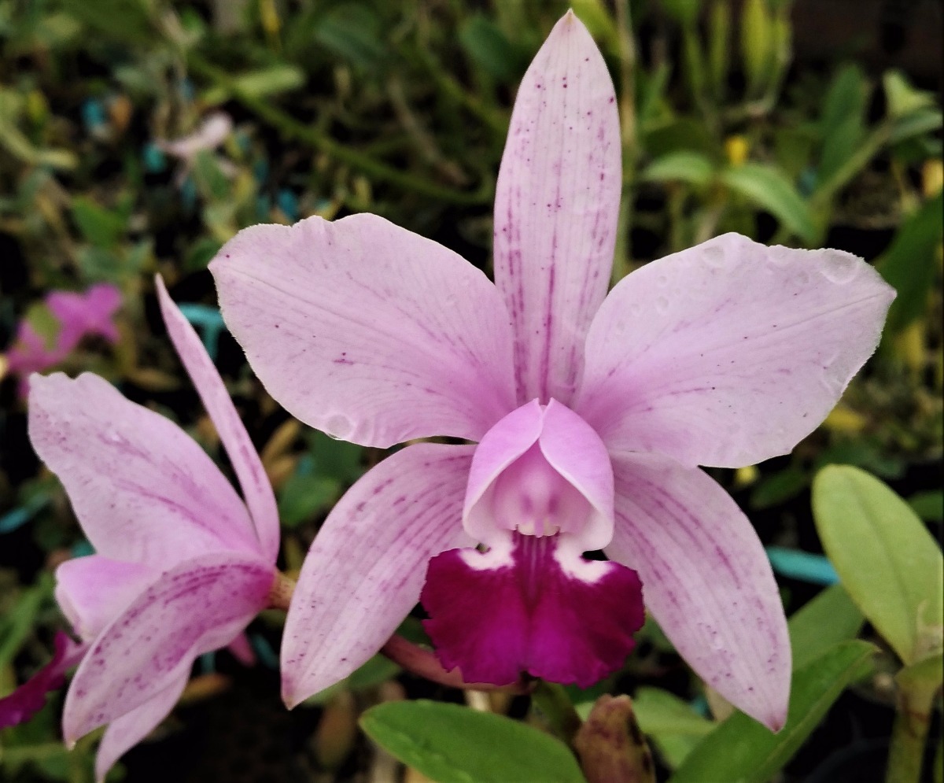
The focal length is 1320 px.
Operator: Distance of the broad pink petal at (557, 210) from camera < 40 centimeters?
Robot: Yes
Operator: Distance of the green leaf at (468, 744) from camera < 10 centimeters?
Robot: No
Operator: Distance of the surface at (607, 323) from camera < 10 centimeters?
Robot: No
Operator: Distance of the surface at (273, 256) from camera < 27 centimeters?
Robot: Yes
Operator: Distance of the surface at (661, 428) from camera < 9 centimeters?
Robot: No
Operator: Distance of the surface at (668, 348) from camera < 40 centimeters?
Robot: Yes
